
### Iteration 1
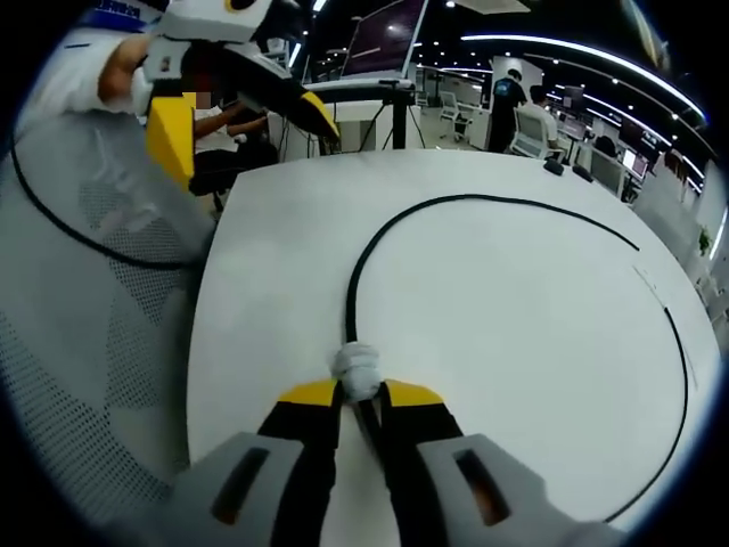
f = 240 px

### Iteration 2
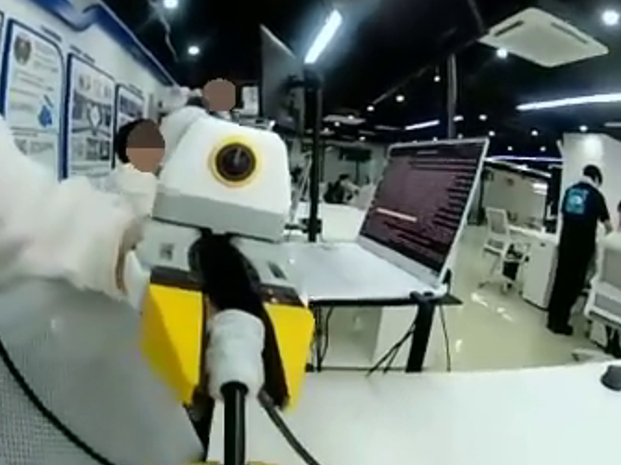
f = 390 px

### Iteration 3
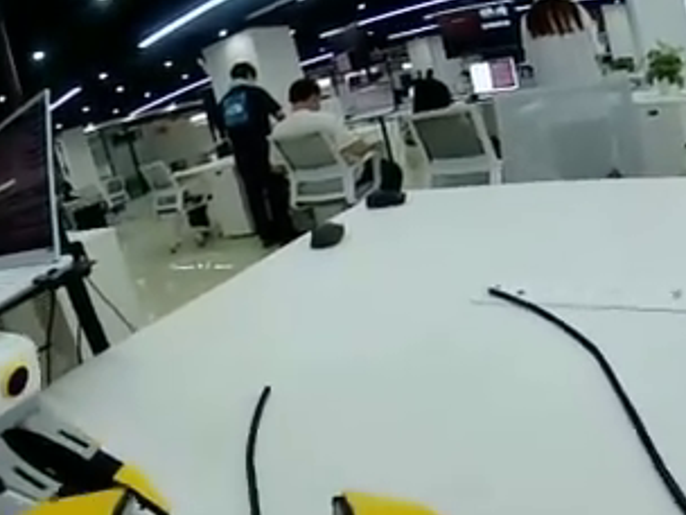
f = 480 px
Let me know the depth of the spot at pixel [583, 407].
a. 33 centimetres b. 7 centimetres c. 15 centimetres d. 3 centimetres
a.
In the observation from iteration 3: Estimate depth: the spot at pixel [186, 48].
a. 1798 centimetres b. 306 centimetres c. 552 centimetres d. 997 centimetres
c.
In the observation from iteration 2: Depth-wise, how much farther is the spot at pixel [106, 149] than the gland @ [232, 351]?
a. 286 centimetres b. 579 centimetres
a.
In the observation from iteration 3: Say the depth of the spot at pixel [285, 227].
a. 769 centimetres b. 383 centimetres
b.
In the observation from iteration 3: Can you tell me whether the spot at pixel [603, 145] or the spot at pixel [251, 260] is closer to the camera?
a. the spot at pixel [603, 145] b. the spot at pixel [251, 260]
a.
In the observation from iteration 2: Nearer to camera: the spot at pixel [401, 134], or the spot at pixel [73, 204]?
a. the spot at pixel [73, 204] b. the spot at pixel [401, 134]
a.
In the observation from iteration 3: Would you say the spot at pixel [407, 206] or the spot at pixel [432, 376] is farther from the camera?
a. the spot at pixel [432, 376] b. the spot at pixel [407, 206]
b.
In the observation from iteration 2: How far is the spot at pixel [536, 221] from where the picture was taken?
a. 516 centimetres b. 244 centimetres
a.
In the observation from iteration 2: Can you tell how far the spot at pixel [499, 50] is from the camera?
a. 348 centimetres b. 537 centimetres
a.
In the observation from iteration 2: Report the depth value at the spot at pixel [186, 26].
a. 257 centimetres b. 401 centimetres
b.
